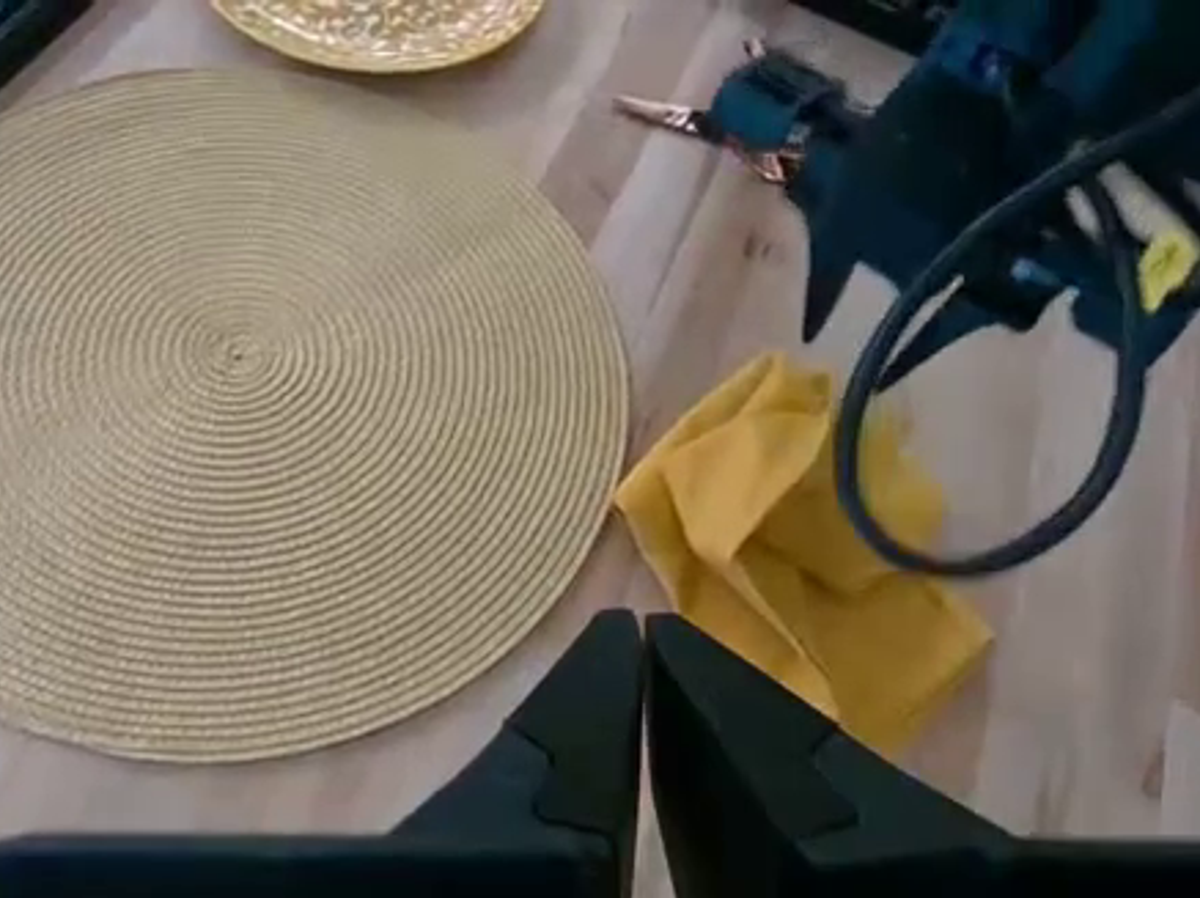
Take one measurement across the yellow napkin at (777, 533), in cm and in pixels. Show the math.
Actual size: about 17.6 cm
Edges: (698, 407), (908, 738)
Size in the image = sqrt((908 - 698)^2 + (738 - 407)^2) = 392 px
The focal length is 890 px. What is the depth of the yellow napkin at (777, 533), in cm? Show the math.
Depth = focal length * actual size / size in the image = 890 * 17.6 / 392 = 40.0 cm
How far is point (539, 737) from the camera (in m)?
0.072
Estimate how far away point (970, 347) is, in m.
0.499
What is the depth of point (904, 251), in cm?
27.7
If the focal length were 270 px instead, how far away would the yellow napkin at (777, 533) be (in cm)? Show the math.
Depth = focal length * actual size / size in the image = 270 * 17.6 / 392 = 12.1 cm
